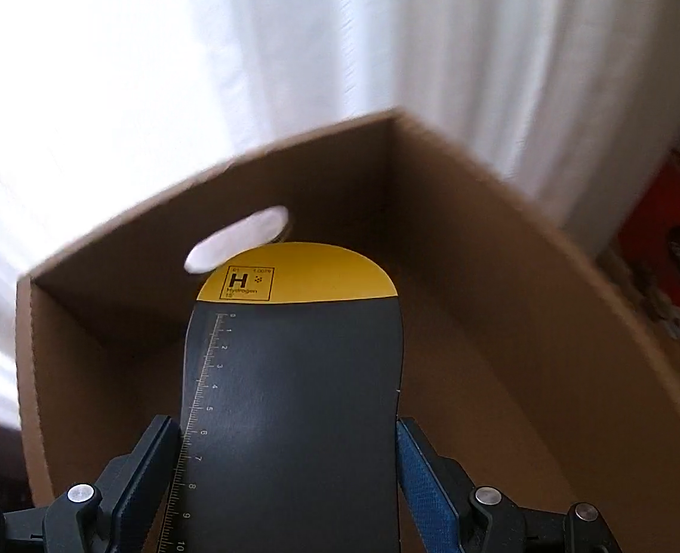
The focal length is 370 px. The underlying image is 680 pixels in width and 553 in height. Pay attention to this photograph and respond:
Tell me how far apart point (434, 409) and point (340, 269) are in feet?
0.335

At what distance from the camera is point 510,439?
0.624 ft

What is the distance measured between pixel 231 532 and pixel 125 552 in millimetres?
36

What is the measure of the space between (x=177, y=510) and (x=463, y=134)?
0.891ft

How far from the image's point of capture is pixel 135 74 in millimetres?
201

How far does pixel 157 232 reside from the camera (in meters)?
0.170

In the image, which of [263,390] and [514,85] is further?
[514,85]

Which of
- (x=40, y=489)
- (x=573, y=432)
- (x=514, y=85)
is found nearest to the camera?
(x=40, y=489)

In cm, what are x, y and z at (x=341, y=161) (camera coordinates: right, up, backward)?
(0.2, 6.7, -20.8)

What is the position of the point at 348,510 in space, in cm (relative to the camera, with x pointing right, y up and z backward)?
(0.4, -6.5, -8.8)

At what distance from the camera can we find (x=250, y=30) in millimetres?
210

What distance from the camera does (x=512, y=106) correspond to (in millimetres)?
210

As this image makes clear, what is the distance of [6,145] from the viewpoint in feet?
0.564

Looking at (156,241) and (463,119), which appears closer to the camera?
(156,241)

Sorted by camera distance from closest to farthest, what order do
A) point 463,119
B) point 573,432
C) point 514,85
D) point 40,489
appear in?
point 40,489 < point 573,432 < point 514,85 < point 463,119

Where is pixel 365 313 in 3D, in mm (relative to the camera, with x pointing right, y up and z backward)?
(11, -15, -152)

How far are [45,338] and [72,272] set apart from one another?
0.128ft

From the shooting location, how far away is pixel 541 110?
19.9cm

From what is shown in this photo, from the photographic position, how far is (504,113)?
217mm

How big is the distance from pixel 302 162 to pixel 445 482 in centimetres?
16.8

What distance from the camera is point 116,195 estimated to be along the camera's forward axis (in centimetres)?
26.5

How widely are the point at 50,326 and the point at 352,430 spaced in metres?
0.147

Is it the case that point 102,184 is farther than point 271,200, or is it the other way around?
point 102,184
